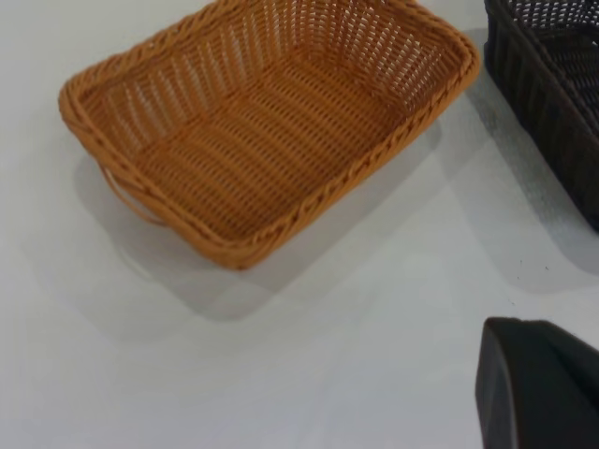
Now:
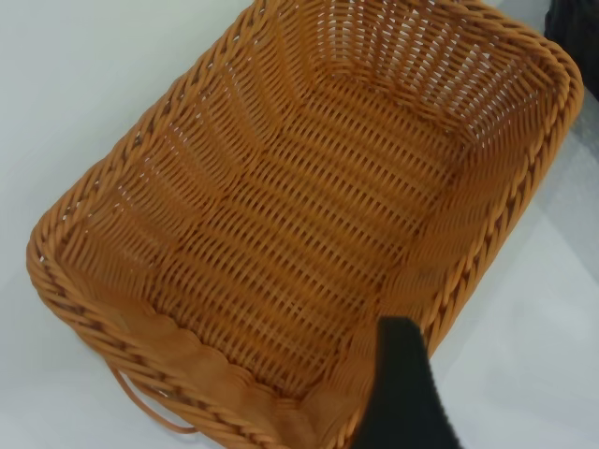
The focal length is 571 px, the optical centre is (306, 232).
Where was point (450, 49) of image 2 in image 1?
[393, 37]
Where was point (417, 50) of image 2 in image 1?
[371, 39]
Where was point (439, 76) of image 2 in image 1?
[385, 59]
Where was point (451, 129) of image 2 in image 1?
[392, 103]
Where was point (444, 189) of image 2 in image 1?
[376, 141]
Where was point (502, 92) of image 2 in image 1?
[427, 73]
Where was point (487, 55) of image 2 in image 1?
[418, 43]
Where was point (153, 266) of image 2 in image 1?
[145, 153]
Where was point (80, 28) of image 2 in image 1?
out of view
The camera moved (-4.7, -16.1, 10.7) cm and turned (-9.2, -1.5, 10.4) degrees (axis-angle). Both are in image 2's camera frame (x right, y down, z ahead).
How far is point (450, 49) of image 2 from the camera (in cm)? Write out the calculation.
Same point in image 1: (393, 37)
Lens distortion: small
With the camera's turn undone = (393, 37) rotated by (9.2, 1.5, -10.4) degrees = (367, -88)
Shift in y = -88 - 49 = -137 px
Pixels from centre = -88 - 232 = -320 px
Depth = (focal length * move down - pixels from centre * move ahead) / shift = (571 * (-16.1) - (-320) * 10.7) / (-137) = (-9193.1 - (-3424)) / (-137) = -5769.1 / (-137) = 42.1 cm
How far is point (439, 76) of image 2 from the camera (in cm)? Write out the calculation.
Same point in image 1: (385, 59)
Lens distortion: small
With the camera's turn undone = (385, 59) rotated by (9.2, 1.5, -10.4) degrees = (362, -62)
Shift in y = -62 - 76 = -138 px
Pixels from centre = -62 - 232 = -294 px
Depth = (focal length * move down - pixels from centre * move ahead) / shift = (571 * (-16.1) - (-294) * 10.7) / (-138) = (-9193.1 - (-3145.8)) / (-138) = -6047.3 / (-138) = 43.8 cm
